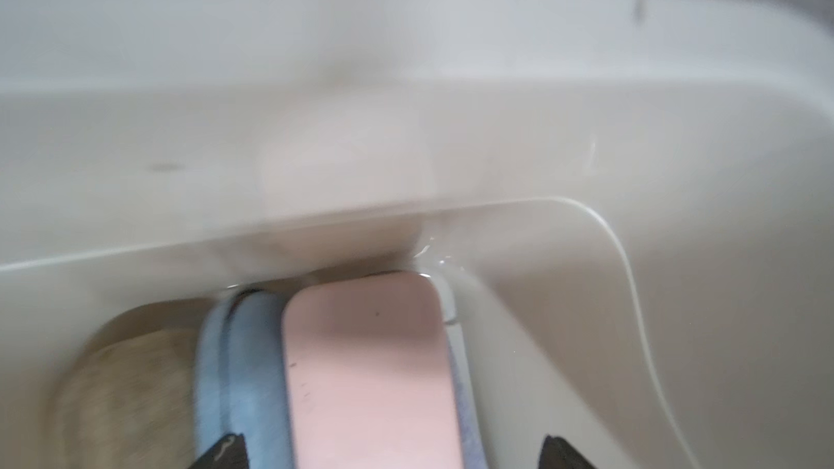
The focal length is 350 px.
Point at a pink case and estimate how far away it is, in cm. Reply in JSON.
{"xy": [373, 399], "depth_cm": 13.9}
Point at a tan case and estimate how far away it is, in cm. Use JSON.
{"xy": [125, 388], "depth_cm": 12.6}
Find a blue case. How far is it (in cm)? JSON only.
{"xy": [245, 372], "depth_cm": 13.1}
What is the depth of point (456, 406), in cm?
14.7
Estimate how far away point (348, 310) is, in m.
0.141
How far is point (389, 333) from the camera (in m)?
0.144
